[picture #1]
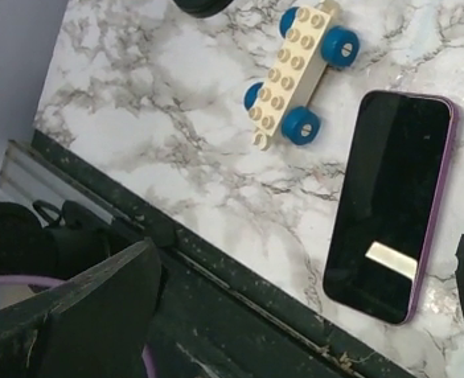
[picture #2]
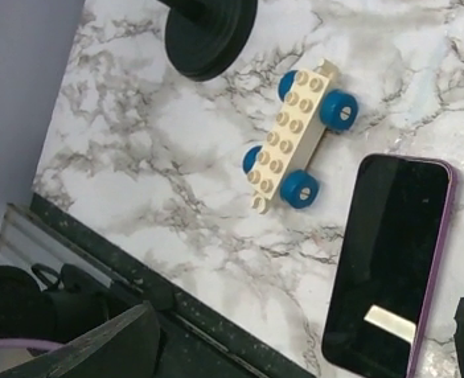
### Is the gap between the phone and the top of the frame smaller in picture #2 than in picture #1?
no

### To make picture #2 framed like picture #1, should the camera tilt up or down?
down

